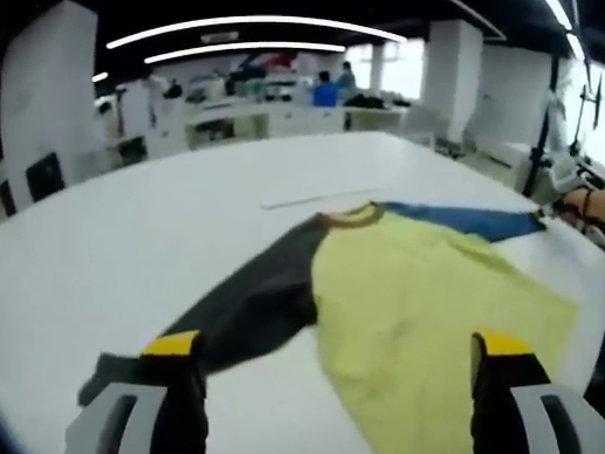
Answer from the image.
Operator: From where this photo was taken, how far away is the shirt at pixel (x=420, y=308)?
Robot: ~0.256 m
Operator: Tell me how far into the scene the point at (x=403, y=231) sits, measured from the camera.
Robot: ~0.391 m
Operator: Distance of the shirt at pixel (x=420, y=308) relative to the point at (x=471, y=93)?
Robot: ~4.726 m
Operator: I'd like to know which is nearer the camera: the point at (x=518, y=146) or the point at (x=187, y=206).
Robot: the point at (x=187, y=206)
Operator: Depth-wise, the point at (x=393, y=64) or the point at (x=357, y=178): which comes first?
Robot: the point at (x=357, y=178)
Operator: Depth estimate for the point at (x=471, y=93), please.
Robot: ~3.172 m
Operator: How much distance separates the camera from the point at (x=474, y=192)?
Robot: ~0.553 m
